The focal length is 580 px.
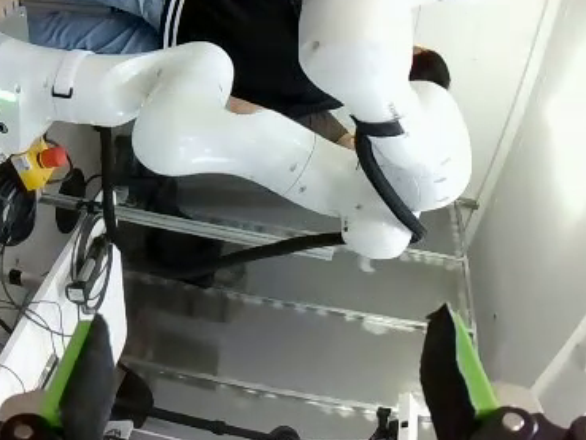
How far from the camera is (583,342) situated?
232.4 cm

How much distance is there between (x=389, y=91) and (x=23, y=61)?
598 millimetres

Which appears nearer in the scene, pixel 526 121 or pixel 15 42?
pixel 15 42

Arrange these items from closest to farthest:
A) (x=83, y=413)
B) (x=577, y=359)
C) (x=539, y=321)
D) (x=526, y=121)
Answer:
(x=83, y=413), (x=577, y=359), (x=539, y=321), (x=526, y=121)

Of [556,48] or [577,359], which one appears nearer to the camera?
[577,359]

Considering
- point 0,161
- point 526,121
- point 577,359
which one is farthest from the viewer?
point 526,121

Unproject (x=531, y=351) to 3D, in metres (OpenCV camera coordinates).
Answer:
(1.260, 0.701, 2.819)

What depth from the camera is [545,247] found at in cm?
295.6

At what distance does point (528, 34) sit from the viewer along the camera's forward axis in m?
3.32

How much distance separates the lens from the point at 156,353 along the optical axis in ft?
10.41

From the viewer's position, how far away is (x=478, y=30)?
132.01 inches

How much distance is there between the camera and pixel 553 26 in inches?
127.99

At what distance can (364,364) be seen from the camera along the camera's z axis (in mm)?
3259

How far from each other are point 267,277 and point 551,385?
1814 mm

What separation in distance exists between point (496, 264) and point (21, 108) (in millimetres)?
3329

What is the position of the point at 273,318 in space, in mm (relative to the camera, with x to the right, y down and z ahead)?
(-107, 585, 3390)

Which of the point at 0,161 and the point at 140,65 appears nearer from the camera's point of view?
the point at 140,65

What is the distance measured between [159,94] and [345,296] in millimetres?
2894

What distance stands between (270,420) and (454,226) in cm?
191.2

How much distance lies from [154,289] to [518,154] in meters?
2.46

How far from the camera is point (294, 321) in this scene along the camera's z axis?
3.40 meters

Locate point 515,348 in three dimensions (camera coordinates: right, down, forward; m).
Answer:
(1.254, 0.729, 3.034)

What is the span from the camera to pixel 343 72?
449 mm
